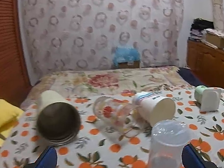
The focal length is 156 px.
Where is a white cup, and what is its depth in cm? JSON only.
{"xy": [155, 108], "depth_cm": 29.5}
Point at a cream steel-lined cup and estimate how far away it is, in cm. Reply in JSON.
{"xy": [57, 118], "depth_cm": 33.0}
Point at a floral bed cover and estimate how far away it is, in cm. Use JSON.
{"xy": [115, 80], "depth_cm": 130.7}
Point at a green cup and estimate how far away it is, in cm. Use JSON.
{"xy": [207, 97], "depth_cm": 35.6}
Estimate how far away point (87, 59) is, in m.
2.132
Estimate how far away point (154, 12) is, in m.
1.886
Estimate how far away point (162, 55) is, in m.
2.185
